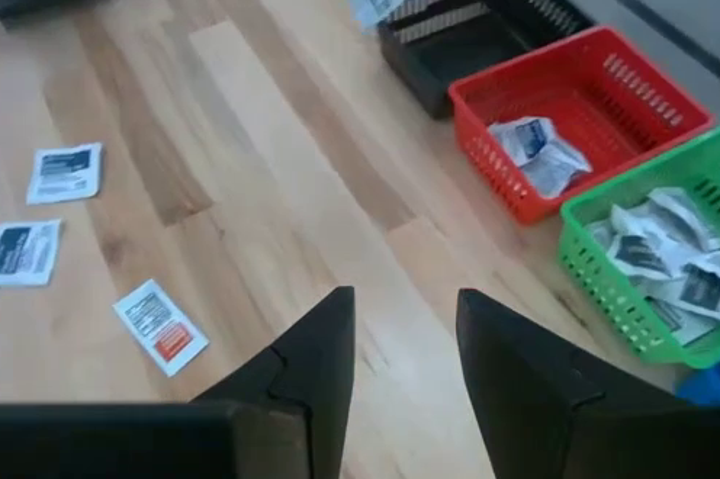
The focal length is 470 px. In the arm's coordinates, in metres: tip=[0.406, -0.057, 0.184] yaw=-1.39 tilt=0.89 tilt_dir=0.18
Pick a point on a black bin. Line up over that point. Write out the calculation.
Black bin: pixel (463, 35)
Spot straight below the gripper: (378, 423)
Gap right in the image ~ 0.082 m
Gap up in the image ~ 0.334 m
Image right, in the arm's axes = (cos(yaw), sin(yaw)) = (cos(-1.39), sin(-1.39)) = (0.180, -0.984)
Image up, in the arm's axes = (-sin(yaw), cos(yaw)) = (0.984, 0.180)
Move = gap right * image right + gap up * image up = 0.082 * (0.180, -0.984) + 0.334 * (0.984, 0.180) = (0.343, -0.021) m
New position = tip + move = (0.406, -0.057) + (0.343, -0.021) = (0.749, -0.078) m
Distance to move = sqrt(0.343**2 + (-0.021)**2) = 0.344 m
Lined up to begin with (within 0.02 m)? 0.344 >= 0.02, so no
